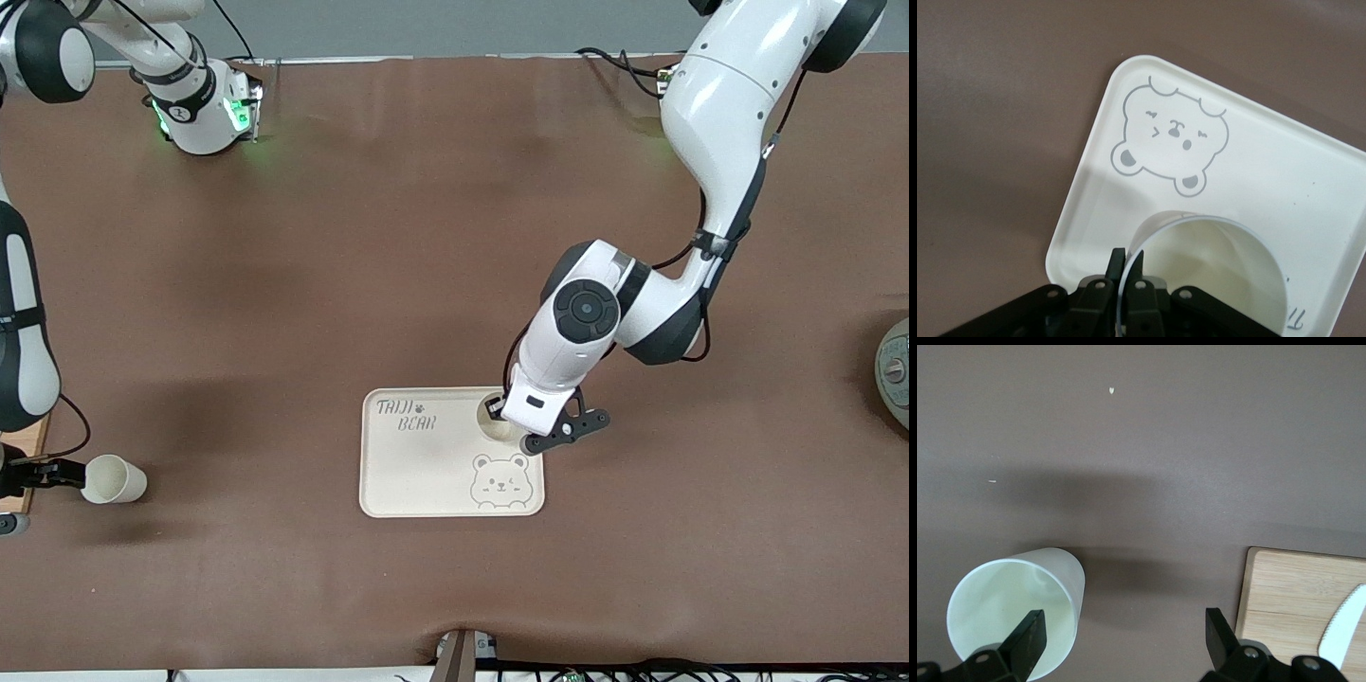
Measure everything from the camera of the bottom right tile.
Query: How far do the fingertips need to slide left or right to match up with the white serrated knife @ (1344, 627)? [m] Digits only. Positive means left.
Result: -0.184
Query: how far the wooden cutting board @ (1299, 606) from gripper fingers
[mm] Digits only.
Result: 159
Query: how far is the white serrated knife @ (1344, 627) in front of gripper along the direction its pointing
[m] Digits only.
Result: 0.060
